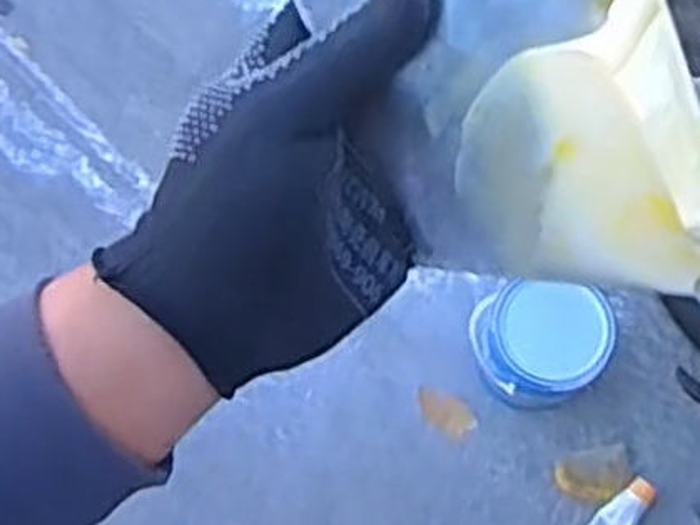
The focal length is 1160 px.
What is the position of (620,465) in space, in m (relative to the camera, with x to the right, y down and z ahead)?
(0.351, 0.263, 1.494)

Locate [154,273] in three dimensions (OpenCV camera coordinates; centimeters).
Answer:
(-6.1, 0.3, 36.1)

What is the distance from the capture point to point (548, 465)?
4.926 ft

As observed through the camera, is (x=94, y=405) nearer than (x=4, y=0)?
Yes

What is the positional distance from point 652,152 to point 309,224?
10.5cm

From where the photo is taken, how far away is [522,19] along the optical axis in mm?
355

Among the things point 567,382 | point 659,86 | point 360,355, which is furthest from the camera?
point 360,355

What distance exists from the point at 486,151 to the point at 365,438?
1169 mm

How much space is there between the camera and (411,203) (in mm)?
391

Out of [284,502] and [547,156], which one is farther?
[284,502]

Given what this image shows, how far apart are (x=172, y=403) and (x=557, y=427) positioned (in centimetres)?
118.7

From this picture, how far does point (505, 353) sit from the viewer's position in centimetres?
141.9

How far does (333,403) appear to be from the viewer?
155.1 cm

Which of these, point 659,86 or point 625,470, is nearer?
point 659,86

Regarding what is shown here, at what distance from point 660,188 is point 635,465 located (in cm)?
120.9

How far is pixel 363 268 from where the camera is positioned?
1.264ft

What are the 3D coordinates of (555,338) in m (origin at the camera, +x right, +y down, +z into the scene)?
(0.250, 0.092, 1.405)

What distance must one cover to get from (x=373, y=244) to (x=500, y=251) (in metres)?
0.043

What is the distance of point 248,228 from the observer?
1.160 feet

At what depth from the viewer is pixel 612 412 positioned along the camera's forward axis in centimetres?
152.3

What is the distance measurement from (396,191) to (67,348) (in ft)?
0.391

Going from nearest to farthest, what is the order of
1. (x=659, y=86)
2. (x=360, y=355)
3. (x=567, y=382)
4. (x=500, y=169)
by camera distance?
(x=659, y=86) < (x=500, y=169) < (x=567, y=382) < (x=360, y=355)

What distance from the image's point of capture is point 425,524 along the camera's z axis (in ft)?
4.760
